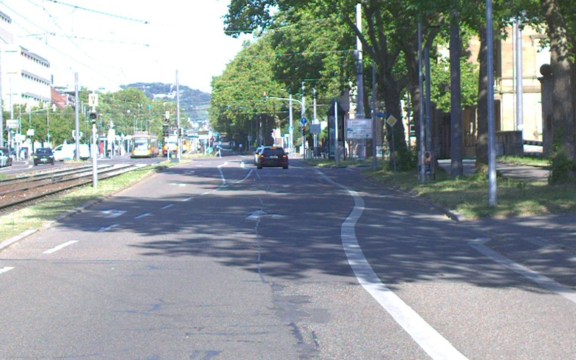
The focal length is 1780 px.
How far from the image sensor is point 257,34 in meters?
75.1

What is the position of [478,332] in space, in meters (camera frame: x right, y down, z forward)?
(1.60, 1.28, 15.07)

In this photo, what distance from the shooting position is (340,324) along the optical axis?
1529 centimetres

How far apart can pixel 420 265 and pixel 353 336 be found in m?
8.85

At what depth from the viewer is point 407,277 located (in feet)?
68.9

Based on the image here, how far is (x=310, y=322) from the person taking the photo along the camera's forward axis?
15516 mm

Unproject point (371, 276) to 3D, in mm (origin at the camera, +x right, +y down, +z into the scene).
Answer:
(986, 1132, 21010)

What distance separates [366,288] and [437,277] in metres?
1.61

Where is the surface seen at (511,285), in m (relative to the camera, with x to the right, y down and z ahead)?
(2.53, 1.18, 20.16)

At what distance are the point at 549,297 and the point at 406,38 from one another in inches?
2123

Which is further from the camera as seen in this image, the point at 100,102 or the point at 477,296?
the point at 100,102

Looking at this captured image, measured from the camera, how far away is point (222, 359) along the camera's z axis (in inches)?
504

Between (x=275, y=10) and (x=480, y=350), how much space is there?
6433 cm

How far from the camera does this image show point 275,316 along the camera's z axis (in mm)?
16148

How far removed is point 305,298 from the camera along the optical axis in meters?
18.1

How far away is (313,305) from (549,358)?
439cm

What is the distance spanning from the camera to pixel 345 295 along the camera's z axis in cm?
1846

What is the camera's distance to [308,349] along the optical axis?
13429 millimetres

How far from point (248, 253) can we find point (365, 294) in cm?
680
